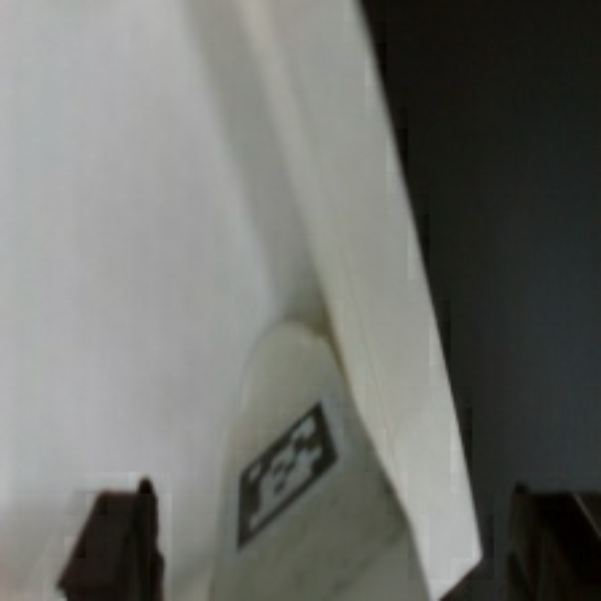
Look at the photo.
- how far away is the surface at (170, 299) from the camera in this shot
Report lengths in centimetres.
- Approx. 14.1 cm
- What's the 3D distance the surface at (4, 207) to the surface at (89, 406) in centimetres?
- Approx. 4.3 cm
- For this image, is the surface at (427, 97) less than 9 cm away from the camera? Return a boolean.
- False
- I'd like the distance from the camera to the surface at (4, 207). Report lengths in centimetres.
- Approx. 13.2 cm
